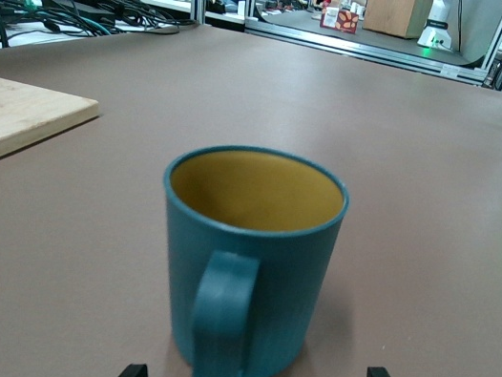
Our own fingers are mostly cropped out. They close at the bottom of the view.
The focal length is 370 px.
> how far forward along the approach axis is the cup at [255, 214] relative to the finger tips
0.048 metres
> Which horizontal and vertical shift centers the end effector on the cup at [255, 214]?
Left by 0.005 metres; up by 0.069 metres
